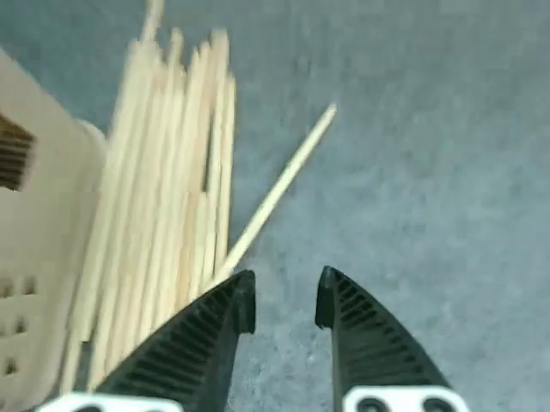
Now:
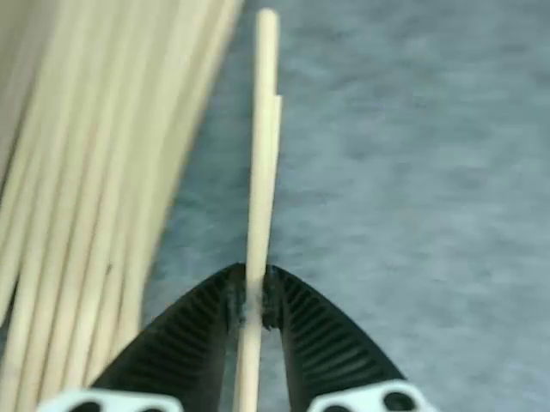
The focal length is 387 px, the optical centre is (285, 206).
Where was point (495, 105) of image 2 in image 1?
[391, 129]
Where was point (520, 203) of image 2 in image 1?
[429, 189]
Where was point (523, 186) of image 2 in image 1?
[428, 177]
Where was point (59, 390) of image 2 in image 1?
hidden
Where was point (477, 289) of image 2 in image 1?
[416, 256]
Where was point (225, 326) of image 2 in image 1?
on the gripper
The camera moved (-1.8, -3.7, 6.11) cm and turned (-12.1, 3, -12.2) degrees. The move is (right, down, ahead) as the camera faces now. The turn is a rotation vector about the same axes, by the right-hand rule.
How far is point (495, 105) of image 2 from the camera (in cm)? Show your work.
Match in image 1: (391, 129)
Lens distortion: small
Without the rotation = (391, 129) rotated by (12.1, -3, 12.2) degrees = (399, 65)
Parallax in x = 399 - 495 = -96 px
Pixels from centre = 399 - 285 = 114 px
Depth = (focal length * move right - pixels from centre * move ahead) / parallax = (387 * (-1.8) - 114 * 6.11) / (-96) = (-696.6 - 696.54) / (-96) = -1393.14 / (-96) = 14.5 cm
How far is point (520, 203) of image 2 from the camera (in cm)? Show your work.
Match in image 1: (429, 189)
Lens distortion: small
Without the rotation = (429, 189) rotated by (12.1, -3, 12.2) degrees = (419, 136)
Parallax in x = 419 - 520 = -101 px
Pixels from centre = 419 - 285 = 134 px
Depth = (focal length * move right - pixels from centre * move ahead) / parallax = (387 * (-1.8) - 134 * 6.11) / (-101) = (-696.6 - 818.74) / (-101) = -1515.34 / (-101) = 15.0 cm
